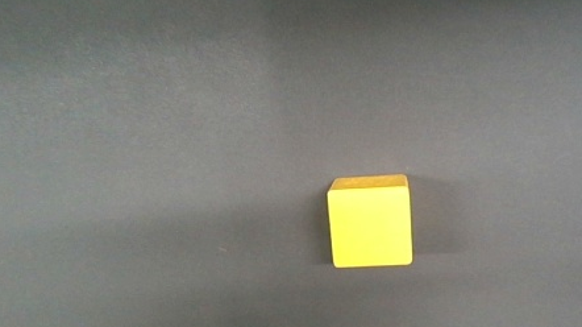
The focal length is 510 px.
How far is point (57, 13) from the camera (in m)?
0.34
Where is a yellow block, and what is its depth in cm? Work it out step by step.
Location: (369, 206)
Edges: (329, 223), (410, 219)
Size in pixels = sqrt((410 - 329)^2 + (223 - 219)^2) = 81 px
Actual size ≈ 5.0 cm
Distance = focal length * actual size / size in pixels = 510 * 5.0 / 81 = 31.5 cm
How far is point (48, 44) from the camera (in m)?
0.35
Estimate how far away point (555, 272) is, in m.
0.37
